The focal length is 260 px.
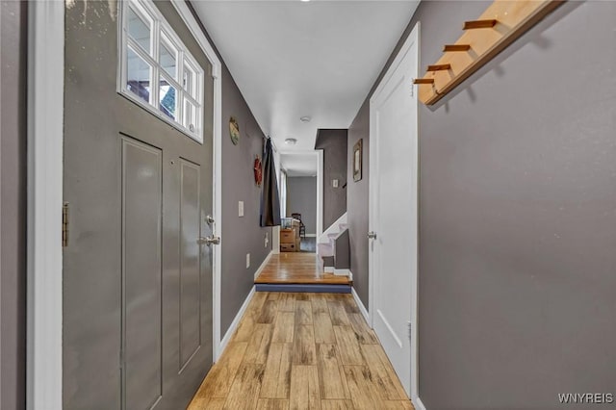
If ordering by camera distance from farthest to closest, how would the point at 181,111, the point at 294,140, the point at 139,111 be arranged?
the point at 294,140 → the point at 181,111 → the point at 139,111

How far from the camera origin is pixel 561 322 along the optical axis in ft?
1.99

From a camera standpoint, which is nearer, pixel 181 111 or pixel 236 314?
pixel 181 111

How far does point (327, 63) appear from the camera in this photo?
6.29ft

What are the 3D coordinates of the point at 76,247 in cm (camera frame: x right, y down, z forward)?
(-62, 12, 69)

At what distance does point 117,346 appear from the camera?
85 centimetres

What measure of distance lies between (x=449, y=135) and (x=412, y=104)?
46cm

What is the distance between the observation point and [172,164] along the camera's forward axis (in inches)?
47.0

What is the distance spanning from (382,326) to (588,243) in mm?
1631

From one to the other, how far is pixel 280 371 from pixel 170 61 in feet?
6.18

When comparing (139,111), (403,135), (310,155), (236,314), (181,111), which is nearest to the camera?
(139,111)

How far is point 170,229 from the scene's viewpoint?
117cm

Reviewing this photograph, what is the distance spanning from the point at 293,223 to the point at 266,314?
3.62 metres

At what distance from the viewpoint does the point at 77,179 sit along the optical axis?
0.70 m

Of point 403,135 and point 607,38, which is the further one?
point 403,135

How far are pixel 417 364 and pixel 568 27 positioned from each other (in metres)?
1.48

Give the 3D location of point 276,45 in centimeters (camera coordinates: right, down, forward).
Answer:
(-21, -107, 171)

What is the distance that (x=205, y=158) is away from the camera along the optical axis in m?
1.58

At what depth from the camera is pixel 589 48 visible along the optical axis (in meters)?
0.54

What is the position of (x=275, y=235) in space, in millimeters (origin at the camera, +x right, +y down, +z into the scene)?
(-693, 652, 5484)

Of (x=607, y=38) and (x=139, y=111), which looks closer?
(x=607, y=38)

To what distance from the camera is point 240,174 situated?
99.0 inches

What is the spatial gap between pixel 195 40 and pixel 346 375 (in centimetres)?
220
